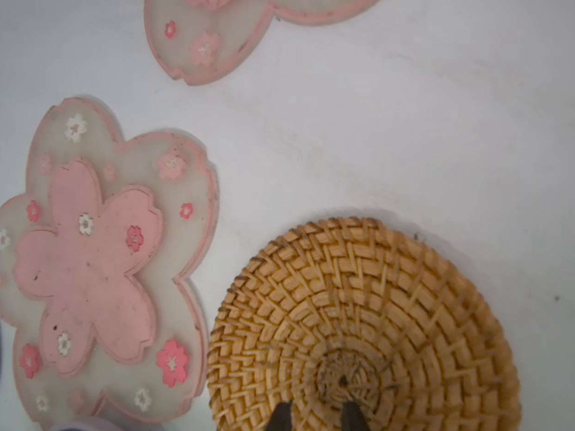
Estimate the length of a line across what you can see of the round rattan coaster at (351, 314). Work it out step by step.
Real size ≈ 10.8 cm
Opposite edges: (208, 379), (516, 376)
Size in pixels = √((516 − 208)² + (379 − 376)²) = 308 px
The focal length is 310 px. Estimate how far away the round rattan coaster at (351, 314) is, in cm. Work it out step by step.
Distance = focal length × real size ÷ size in pixels = 310 × 10.8 ÷ 308 = 10.9 cm
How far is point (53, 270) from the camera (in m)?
0.16
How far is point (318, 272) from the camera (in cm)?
10.9
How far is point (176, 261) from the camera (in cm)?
13.5
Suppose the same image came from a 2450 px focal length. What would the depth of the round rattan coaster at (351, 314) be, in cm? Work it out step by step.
Distance = focal length × real size ÷ size in pixels = 2450 × 10.8 ÷ 308 = 85.9 cm
